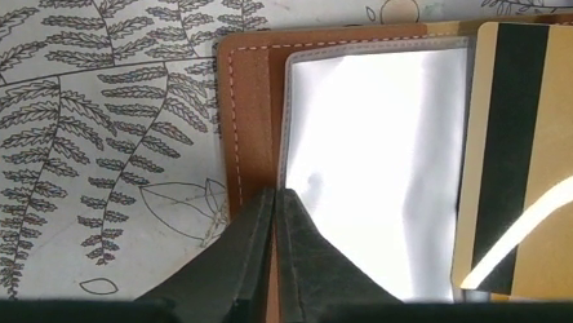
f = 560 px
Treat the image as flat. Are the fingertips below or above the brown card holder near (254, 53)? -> The fingertips appear below the brown card holder near (254, 53) in the image.
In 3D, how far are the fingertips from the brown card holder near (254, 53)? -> The gap is 3.9 cm.
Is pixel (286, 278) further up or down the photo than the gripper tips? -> In the photo, pixel (286, 278) appears further down.
